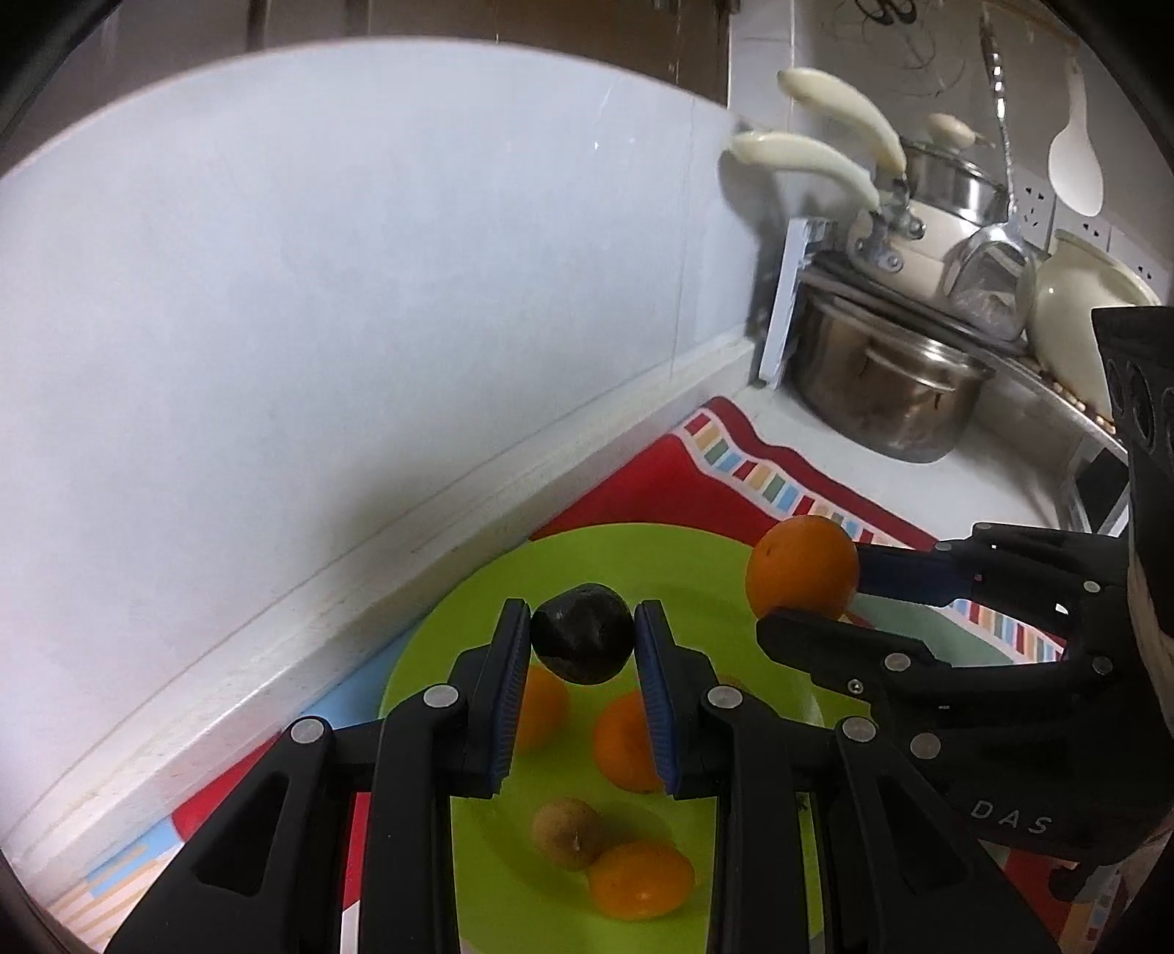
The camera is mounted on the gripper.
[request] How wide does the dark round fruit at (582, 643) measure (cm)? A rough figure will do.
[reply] 3
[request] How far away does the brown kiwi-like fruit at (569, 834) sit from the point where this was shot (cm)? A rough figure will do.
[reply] 12
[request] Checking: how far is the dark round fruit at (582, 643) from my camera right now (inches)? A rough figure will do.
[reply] 4
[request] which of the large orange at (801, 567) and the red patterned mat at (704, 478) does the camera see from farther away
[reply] red patterned mat
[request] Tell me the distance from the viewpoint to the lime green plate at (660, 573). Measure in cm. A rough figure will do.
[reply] 22
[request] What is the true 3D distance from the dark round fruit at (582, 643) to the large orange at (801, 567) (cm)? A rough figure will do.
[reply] 7
